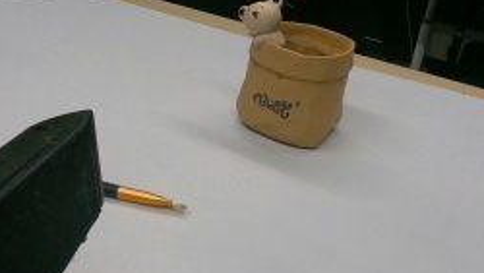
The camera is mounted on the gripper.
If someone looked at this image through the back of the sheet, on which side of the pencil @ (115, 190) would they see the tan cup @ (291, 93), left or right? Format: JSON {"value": "left"}
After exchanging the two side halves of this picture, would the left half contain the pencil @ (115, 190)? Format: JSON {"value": "no"}
